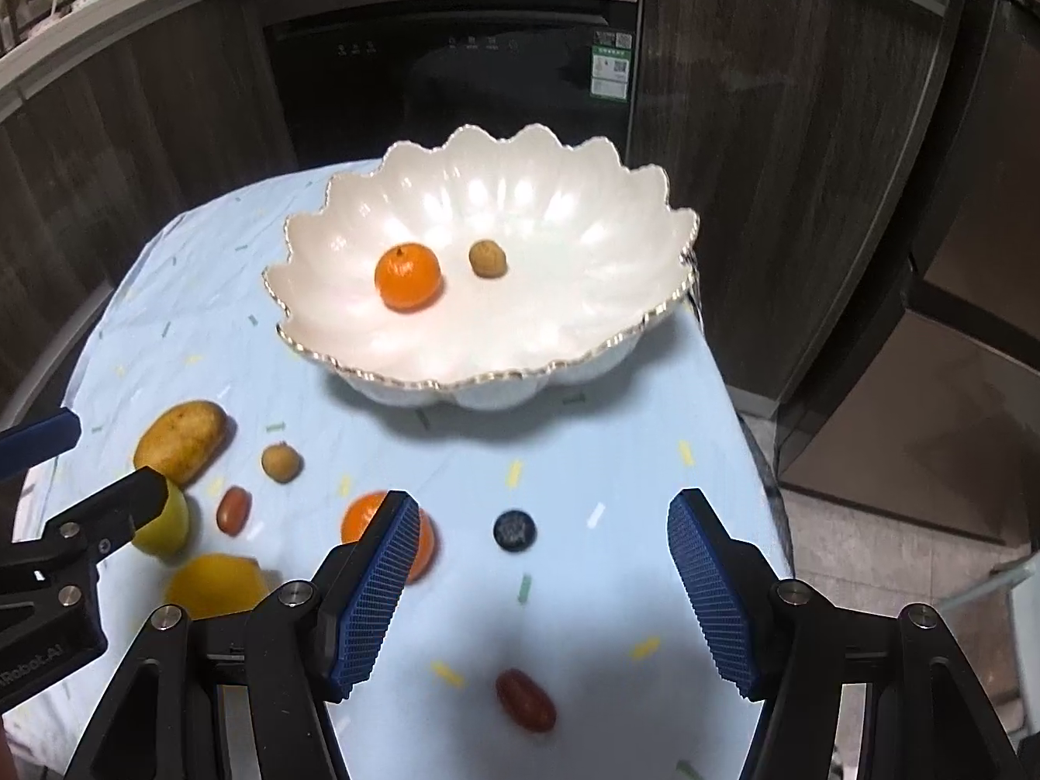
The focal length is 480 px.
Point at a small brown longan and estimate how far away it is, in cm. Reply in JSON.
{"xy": [486, 258], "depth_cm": 33.0}
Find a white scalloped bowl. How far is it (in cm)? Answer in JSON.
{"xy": [589, 234], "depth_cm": 36.0}
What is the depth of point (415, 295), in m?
0.310
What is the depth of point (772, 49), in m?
0.365
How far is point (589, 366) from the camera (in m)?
0.231
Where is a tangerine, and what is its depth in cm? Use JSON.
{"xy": [409, 272], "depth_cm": 30.4}
